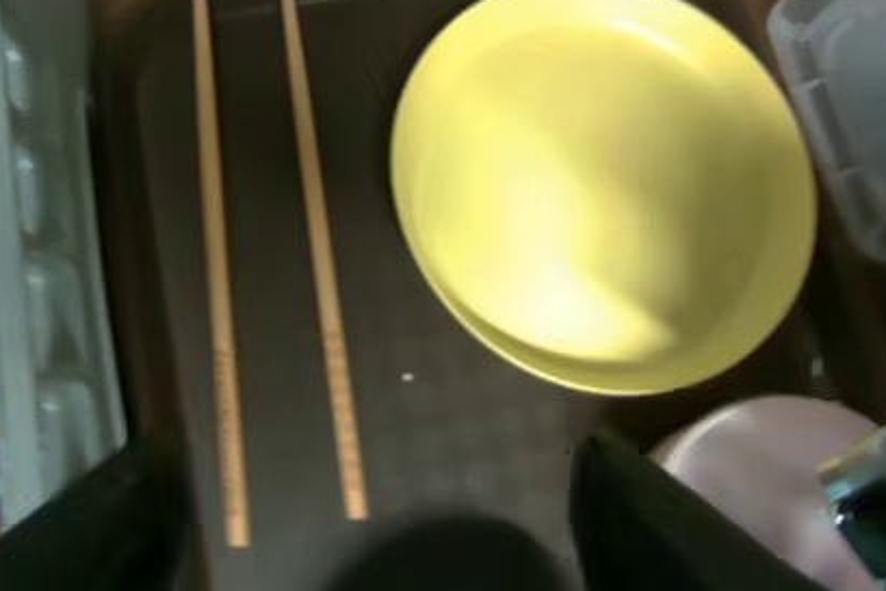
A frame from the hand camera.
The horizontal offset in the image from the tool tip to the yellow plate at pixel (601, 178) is 10.4 centimetres right.
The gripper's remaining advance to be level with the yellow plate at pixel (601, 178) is 21.9 centimetres.
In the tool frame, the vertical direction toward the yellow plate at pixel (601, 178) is down.
